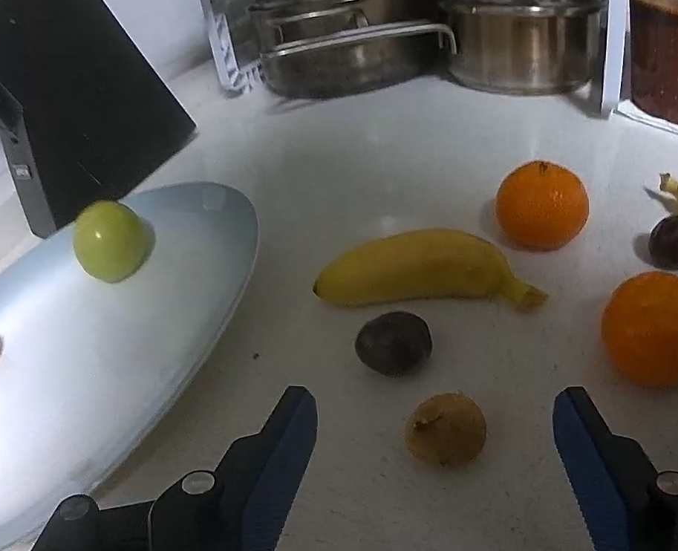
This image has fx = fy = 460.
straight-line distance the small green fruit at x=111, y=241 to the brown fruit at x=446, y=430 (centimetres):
21.5
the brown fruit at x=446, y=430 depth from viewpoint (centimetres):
13.8
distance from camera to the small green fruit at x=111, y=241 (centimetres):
24.9
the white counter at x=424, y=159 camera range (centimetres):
30.4
